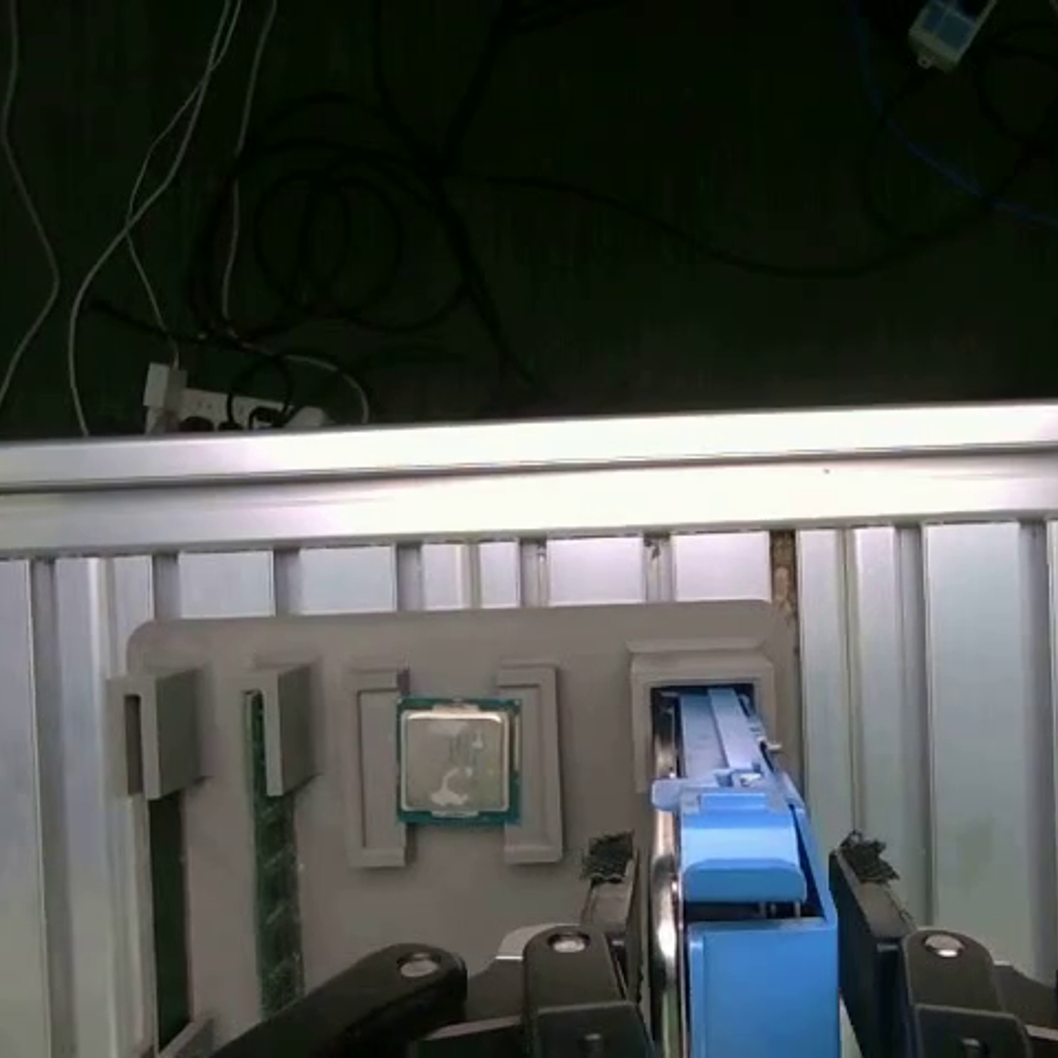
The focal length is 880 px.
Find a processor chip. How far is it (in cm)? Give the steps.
Location: (457, 761)
Opposite edges: (397, 761), (516, 761)
Size in pixels = 516 - 397 = 119 px
Real size ≈ 3.6 cm
Depth = focal length · real size / size in pixels = 880 · 3.6 / 119 = 26.6 cm
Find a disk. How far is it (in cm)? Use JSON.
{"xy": [739, 827], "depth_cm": 12.5}
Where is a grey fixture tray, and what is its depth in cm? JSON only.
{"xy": [598, 640], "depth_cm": 27.1}
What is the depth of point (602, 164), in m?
1.101
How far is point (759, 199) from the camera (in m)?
1.102
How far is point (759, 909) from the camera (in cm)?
11.9
